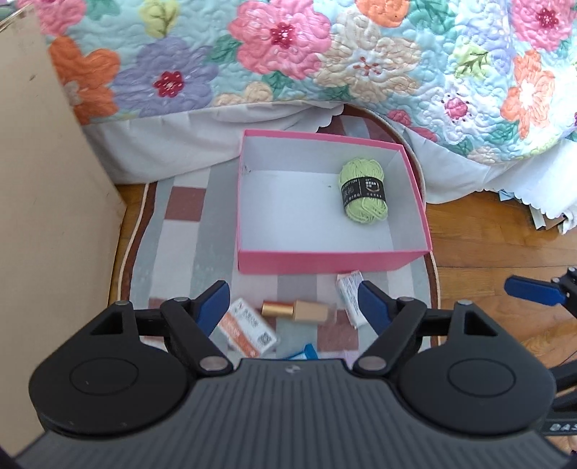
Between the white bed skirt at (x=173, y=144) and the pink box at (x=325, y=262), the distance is 312 millimeters.
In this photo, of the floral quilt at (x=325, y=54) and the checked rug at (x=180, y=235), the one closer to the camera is the floral quilt.
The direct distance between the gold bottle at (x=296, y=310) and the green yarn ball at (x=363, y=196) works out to 209 millimeters.
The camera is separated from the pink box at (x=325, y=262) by 366 millimeters.
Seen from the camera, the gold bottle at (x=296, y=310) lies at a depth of 364 millimeters.
